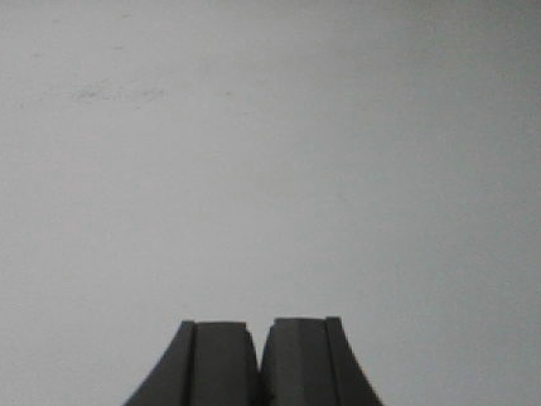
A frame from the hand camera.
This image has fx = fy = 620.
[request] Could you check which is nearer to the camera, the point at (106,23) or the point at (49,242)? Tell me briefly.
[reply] The point at (49,242) is closer.
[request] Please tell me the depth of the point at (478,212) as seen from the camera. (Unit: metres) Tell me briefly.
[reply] Close to 1.54 metres.
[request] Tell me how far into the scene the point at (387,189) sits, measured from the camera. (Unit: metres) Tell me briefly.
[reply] Maybe 1.64 metres.
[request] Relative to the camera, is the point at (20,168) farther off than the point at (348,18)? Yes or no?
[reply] no
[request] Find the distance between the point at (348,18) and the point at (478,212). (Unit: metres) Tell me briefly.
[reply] approx 1.47 metres
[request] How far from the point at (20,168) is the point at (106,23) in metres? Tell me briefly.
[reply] It comes to 1.23 metres.
